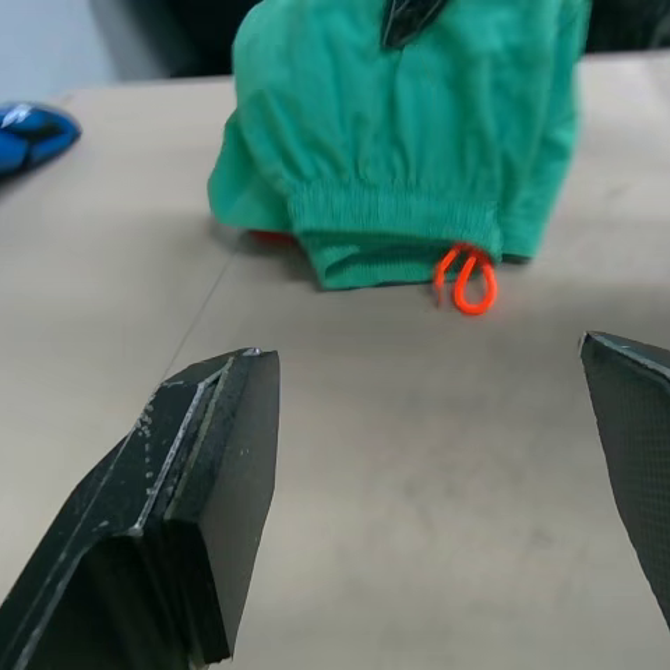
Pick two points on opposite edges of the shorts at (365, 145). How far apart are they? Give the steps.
Real span ≈ 23.1 cm
Edges: (222, 145), (574, 145)
Apparent span = 574 - 222 = 352 px
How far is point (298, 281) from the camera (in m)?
0.38
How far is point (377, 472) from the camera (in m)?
0.26
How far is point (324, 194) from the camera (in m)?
0.34
